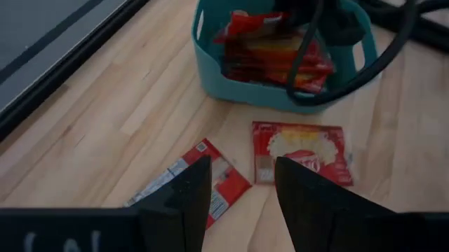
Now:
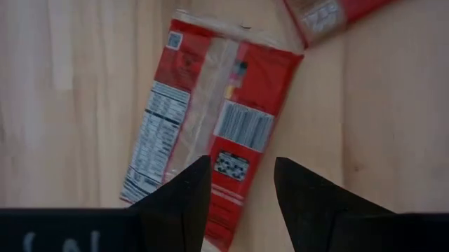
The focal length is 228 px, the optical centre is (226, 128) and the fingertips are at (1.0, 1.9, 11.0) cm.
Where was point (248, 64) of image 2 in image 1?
[229, 176]
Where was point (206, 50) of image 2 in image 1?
[214, 159]
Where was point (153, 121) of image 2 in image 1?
[169, 176]
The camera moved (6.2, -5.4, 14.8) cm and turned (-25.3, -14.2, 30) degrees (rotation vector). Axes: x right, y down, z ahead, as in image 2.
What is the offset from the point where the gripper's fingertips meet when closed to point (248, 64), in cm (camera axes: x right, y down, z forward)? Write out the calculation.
In image 1: (229, 176)
Lens distortion: small
Without the rotation = (229, 176) rotated by (25.3, 14.2, -30) degrees = (284, 54)
Disparity in x = 284 - 248 = 36 px
Pixels from centre = 284 - 226 = 58 px
Depth = (focal length × move right - pixels from centre × move ahead) / disparity = (228 × 6.2 - 58 × 14.8) / 36 = (1413.6 - 858.4) / 36 = 555.2 / 36 = 15.4 cm
Right of the camera = (x - centre x) × depth / focal length = (248 - 226) × 15.4 / 228 = 1.5 cm
Down from the camera = (y - centre y) × depth / focal length = (64 - 128) × 15.4 / 228 = -4.3 cm
From the fingertips = (right, down, depth) - fingertips = (1.5, -4.3, 15.4) - (1.0, 1.9, 11.0) = (0.5, -6.2, 4.4) cm
Between the fingers? no
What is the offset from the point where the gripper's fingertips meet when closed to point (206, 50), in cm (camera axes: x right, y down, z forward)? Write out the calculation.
In image 1: (214, 159)
Lens distortion: small
Without the rotation = (214, 159) rotated by (25.3, 14.2, -30) degrees = (261, 46)
Disparity in x = 261 - 206 = 55 px
Pixels from centre = 261 - 226 = 35 px
Depth = (focal length × move right - pixels from centre × move ahead) / disparity = (228 × 6.2 - 35 × 14.8) / 55 = (1413.6 - 518) / 55 = 895.6 / 55 = 16.3 cm
Right of the camera = (x - centre x) × depth / focal length = (206 - 226) × 16.3 / 228 = -1.4 cm
Down from the camera = (y - centre y) × depth / focal length = (50 - 128) × 16.3 / 228 = -5.6 cm
From the fingertips = (right, down, depth) - fingertips = (-1.4, -5.6, 16.3) - (1.0, 1.9, 11.0) = (-2.4, -7.5, 5.3) cm
Between the fingers? no
